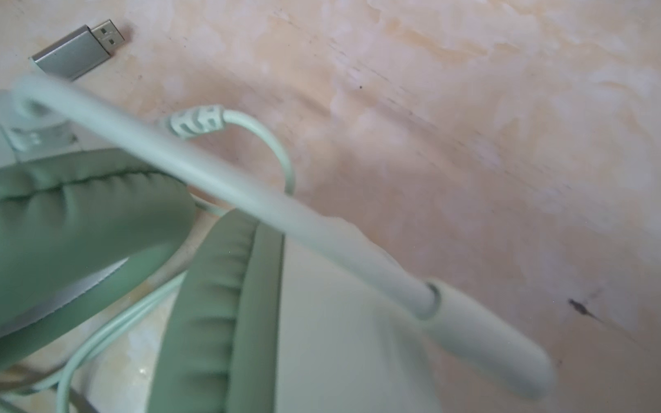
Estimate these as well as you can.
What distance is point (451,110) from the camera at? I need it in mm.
154

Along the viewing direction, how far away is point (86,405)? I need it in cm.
11.9

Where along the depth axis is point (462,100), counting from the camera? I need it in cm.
15.5

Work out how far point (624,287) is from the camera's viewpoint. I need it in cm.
14.5

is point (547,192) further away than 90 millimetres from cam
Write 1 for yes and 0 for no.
1

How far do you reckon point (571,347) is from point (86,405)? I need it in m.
0.217

